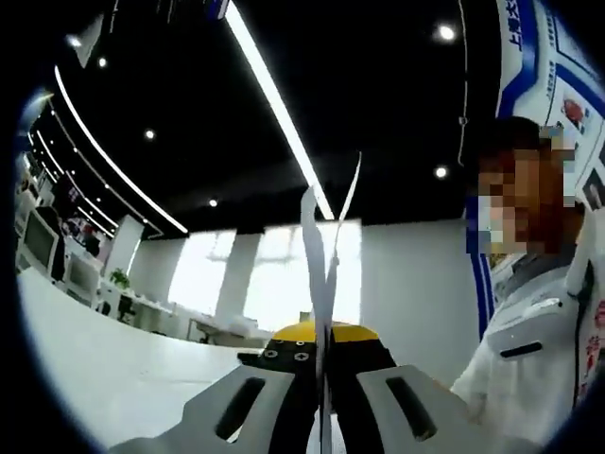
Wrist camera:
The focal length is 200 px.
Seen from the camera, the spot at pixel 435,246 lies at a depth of 2.52 m.
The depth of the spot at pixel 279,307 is 2.69 m.
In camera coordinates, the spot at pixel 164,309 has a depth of 2.30 m.
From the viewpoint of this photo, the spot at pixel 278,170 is 2.77 m away.
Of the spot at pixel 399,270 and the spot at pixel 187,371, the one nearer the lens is the spot at pixel 187,371.
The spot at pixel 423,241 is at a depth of 2.62 m.
